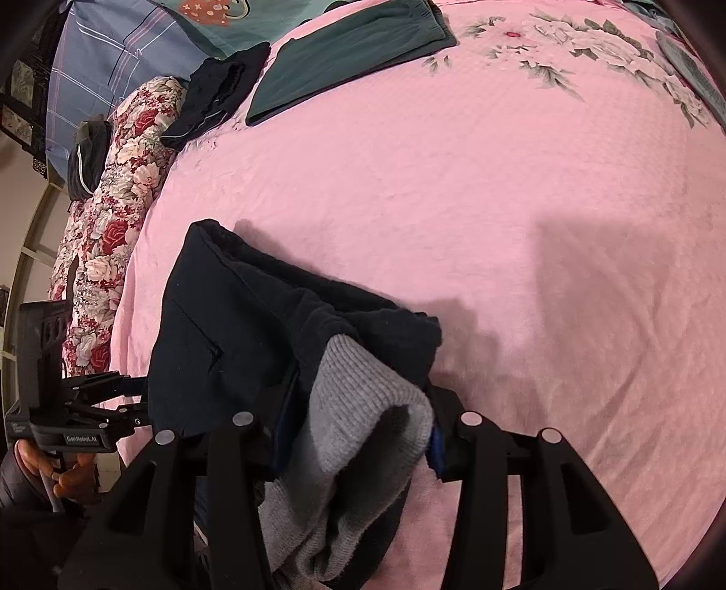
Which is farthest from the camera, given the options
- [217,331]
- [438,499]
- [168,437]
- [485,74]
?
[485,74]

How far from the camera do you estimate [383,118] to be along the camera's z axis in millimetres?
195

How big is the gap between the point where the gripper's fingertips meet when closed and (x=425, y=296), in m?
0.05

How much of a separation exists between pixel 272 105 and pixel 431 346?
1.079ft

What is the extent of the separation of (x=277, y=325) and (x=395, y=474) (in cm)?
8.3

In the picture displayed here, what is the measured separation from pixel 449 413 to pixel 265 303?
9.7 cm

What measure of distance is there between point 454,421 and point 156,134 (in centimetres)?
71.3

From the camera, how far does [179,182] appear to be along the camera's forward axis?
0.39 m

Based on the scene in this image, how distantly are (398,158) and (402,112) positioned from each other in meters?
0.05

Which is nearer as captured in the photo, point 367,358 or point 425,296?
point 367,358

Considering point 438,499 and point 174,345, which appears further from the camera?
point 174,345

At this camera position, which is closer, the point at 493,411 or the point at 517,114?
the point at 493,411

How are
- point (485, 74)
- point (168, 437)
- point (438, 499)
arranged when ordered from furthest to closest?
point (485, 74)
point (438, 499)
point (168, 437)

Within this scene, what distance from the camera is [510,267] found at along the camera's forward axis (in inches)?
4.77

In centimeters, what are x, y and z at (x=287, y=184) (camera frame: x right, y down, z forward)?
(-6.2, -9.7, 22.3)

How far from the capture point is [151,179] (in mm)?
446

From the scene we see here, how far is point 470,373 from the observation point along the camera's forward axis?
116mm

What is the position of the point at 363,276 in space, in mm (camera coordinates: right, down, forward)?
(2, -11, 159)

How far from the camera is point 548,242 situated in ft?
0.38

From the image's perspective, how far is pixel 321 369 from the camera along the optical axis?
3.57 inches

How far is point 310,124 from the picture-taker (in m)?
0.24

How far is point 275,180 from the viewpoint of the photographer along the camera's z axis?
9.23 inches

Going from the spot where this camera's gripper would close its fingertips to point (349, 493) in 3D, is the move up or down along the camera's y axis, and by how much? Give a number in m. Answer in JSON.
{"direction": "down", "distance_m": 0.034}

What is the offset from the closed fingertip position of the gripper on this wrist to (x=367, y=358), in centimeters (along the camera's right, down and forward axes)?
(0.2, -1.7, -4.2)

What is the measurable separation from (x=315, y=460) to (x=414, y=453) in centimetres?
3.1

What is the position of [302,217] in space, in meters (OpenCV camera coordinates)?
(-0.042, -0.058, 0.199)

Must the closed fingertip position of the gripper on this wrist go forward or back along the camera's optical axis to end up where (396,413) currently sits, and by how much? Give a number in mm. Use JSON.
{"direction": "back", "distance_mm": 53}
